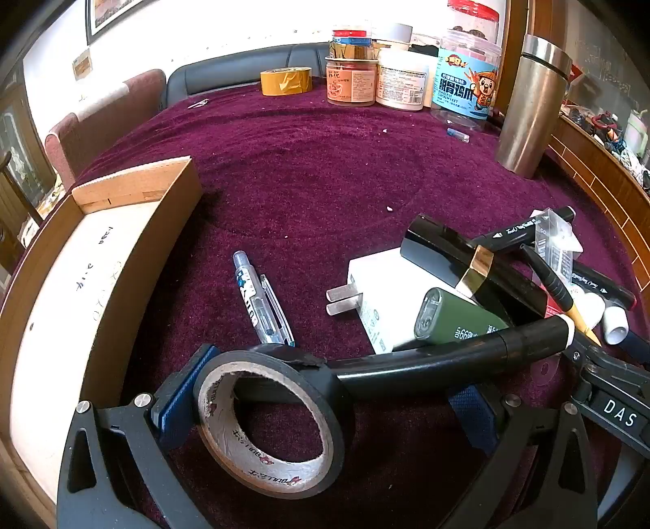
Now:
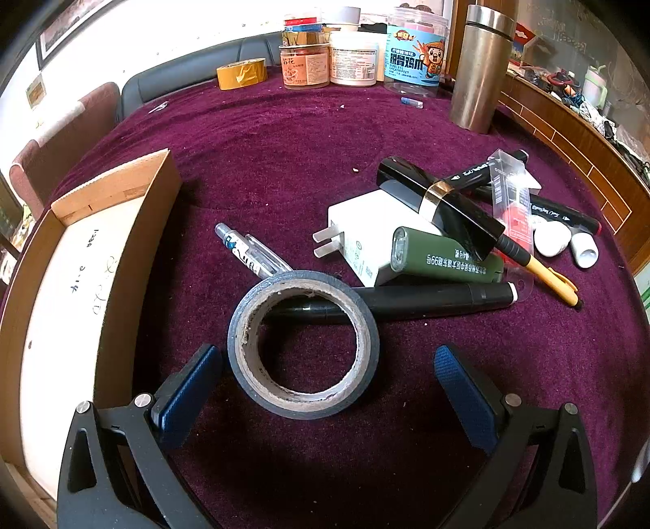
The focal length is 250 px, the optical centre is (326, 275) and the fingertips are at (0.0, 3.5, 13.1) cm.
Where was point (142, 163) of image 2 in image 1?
[162, 167]
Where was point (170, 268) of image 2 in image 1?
[173, 291]
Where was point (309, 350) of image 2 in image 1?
[302, 416]
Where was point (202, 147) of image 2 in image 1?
[231, 156]
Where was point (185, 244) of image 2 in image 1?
[192, 267]
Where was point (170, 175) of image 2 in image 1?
[189, 186]
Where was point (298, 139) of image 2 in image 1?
[333, 163]
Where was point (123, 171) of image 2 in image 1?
[143, 171]
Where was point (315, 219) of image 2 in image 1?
[335, 265]
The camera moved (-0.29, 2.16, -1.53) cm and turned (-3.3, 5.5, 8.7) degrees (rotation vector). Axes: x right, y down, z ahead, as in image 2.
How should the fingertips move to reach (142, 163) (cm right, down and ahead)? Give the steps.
Match in image 1: (162, 167)
Lens distortion: too large to triangulate
Depth ≈ 15.6 cm
Right of the camera ≈ -15.9 cm
Down from the camera ≈ -9.7 cm
Offset = (right, down, depth) − fingertips = (-15.9, -9.7, 15.6) − (0.0, 3.5, 13.1) = (-15.9, -13.2, 2.5) cm
Would the fingertips close on that exact spot? no
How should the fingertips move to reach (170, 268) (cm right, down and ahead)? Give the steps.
Match in image 1: (173, 291)
Lens distortion: too large to triangulate
Depth ≈ 13.7 cm
Right of the camera ≈ -10.0 cm
Down from the camera ≈ -0.4 cm
Offset = (right, down, depth) − fingertips = (-10.0, -0.4, 13.7) − (0.0, 3.5, 13.1) = (-10.0, -3.9, 0.6) cm
Would the fingertips close on that exact spot? no
